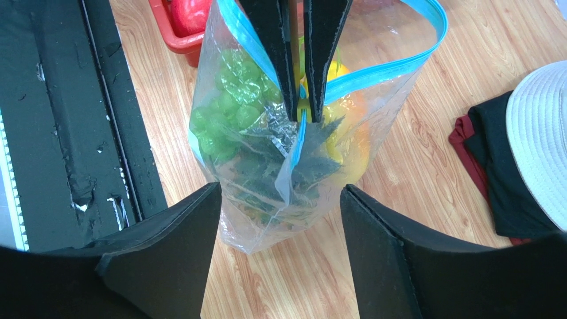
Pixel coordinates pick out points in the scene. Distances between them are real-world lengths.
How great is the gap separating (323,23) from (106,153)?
1.131ft

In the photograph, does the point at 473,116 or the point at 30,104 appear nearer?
the point at 30,104

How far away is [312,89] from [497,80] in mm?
458

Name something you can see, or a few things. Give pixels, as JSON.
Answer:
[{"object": "leafy orange-yellow pineapple", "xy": [349, 143]}, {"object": "zipper", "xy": [399, 66]}, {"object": "bag", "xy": [266, 173]}]

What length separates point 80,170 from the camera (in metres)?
0.35

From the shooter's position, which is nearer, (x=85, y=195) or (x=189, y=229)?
(x=189, y=229)

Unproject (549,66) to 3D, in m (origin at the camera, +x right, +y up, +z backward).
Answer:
(0.391, 0.133, -0.411)

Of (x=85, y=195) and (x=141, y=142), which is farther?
(x=141, y=142)

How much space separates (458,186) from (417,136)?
0.297ft

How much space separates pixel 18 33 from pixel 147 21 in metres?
0.16

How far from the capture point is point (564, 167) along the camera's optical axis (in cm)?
36.0

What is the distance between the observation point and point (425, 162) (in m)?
0.41

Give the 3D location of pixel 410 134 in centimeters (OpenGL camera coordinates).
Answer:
(19.0, 3.6, -41.2)

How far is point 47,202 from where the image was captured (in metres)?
0.34

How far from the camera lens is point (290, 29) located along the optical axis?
0.12 metres

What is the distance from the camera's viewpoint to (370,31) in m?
0.44

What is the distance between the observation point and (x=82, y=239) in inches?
13.09

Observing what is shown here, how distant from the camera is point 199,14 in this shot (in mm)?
335
